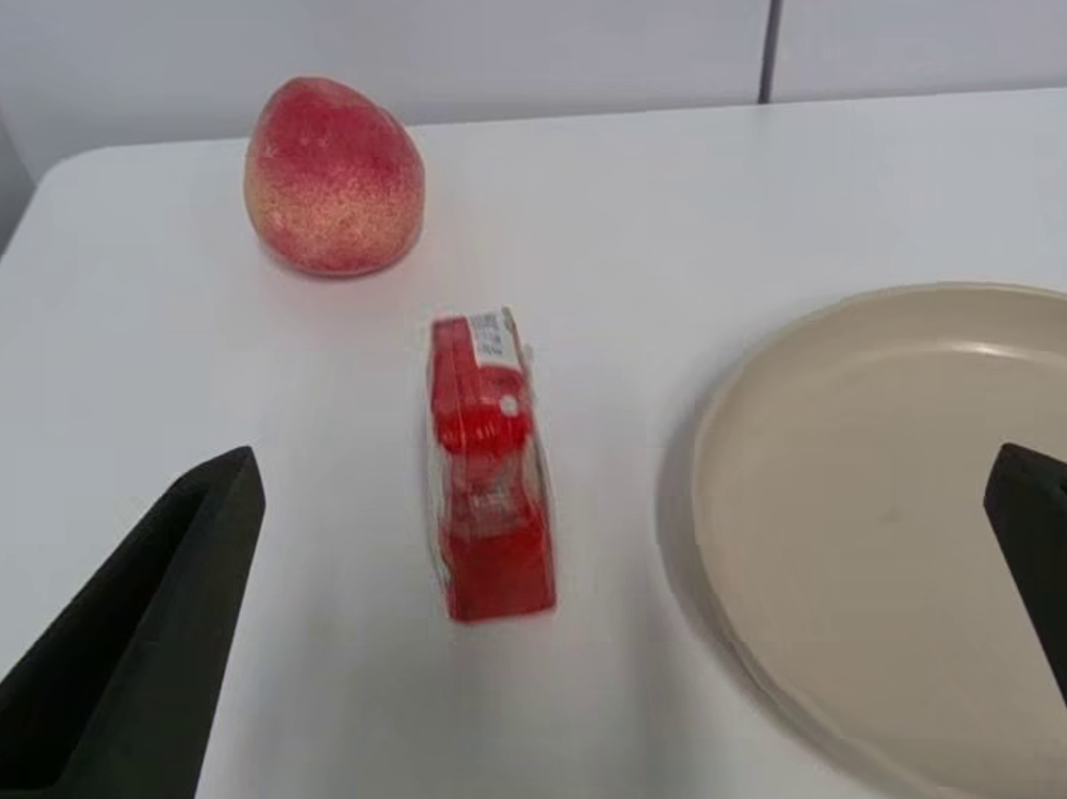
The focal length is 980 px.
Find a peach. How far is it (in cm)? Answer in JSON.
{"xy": [330, 185], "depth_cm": 38.7}
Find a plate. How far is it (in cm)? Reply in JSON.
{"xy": [861, 419], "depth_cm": 35.7}
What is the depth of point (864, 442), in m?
0.351
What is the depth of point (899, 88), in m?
0.520
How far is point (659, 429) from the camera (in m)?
0.368
